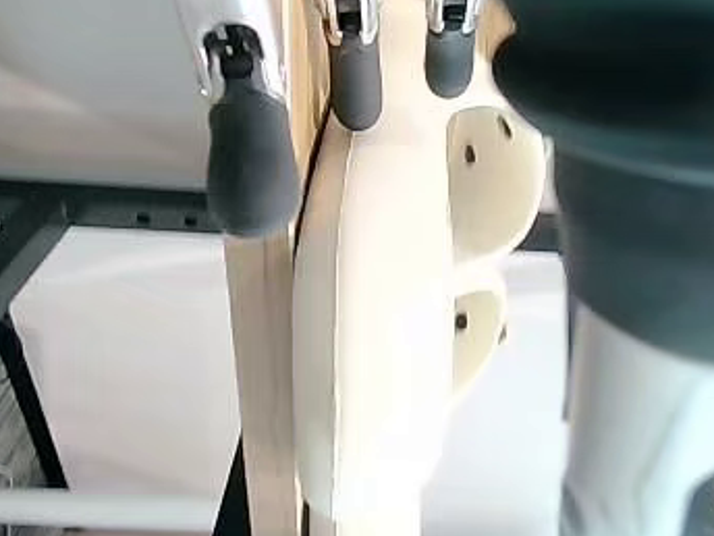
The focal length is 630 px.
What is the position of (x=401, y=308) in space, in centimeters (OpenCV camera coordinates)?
(0.9, 0.8, 13.1)

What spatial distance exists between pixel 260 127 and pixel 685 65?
0.069 m

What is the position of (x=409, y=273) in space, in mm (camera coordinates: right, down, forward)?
(11, 1, 132)

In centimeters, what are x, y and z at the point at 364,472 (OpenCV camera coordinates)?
(0.2, 4.4, 14.1)

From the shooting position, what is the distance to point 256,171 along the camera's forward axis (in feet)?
0.331

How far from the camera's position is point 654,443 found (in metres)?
0.065

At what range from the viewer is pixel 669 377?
2.40 inches

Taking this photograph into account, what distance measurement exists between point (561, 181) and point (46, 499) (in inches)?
50.48

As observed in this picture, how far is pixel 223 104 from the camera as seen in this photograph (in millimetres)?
99

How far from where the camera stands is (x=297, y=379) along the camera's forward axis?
136mm

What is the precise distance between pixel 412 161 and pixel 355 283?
0.034m

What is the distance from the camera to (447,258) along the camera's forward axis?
0.141 meters

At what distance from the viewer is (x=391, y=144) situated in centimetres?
14.0

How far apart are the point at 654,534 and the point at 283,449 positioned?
9.9 centimetres

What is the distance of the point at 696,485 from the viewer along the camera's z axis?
6.6 cm

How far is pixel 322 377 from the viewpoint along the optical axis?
0.132m

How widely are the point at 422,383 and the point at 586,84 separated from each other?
0.093 meters

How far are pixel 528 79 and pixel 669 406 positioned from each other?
35 millimetres
